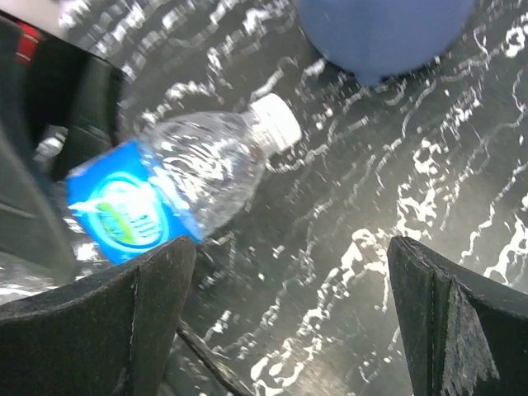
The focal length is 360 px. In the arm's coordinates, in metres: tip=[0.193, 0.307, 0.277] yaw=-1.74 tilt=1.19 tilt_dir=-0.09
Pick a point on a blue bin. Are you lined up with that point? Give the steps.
Blue bin: at (378, 37)
Where the gripper would land if lowered straight down: (341, 287)
Gap right in the picture ≈ 0.055 m
Gap up in the picture ≈ 0.231 m
Picture right, in the arm's axes = (cos(yaw), sin(yaw)) = (cos(-1.74), sin(-1.74)) = (-0.168, -0.986)
Picture up, in the arm's axes = (-sin(yaw), cos(yaw)) = (0.986, -0.168)
Move = gap right × picture right + gap up × picture up = 0.055 × (-0.168, -0.986) + 0.231 × (0.986, -0.168) = (0.219, -0.093) m
Target = tip + move = (0.193, 0.307) + (0.219, -0.093) = (0.412, 0.214) m
Length of the move = √(0.219² + (-0.093)²) = 0.238 m
Lined up (within 0.02 m)? 0.238 ≥ 0.02, so no
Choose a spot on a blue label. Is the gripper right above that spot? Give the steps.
Blue label: at (123, 214)
Where the gripper would land if lowered straight down: (341, 287)
Gap right in the picture ≈ -0.077 m
Gap up in the picture ≈ 0.015 m
Picture right, in the arm's axes = (cos(yaw), sin(yaw)) = (cos(-1.74), sin(-1.74)) = (-0.168, -0.986)
Picture up, in the arm's axes = (-sin(yaw), cos(yaw)) = (0.986, -0.168)
Move = gap right × picture right + gap up × picture up = -0.077 × (-0.168, -0.986) + 0.015 × (0.986, -0.168) = (0.028, 0.073) m
Target = tip + move = (0.193, 0.307) + (0.028, 0.073) = (0.221, 0.380) m
Length of the move = √(0.028² + 0.073²) = 0.078 m
Lined up (within 0.02 m)? 0.078 ≥ 0.02, so no
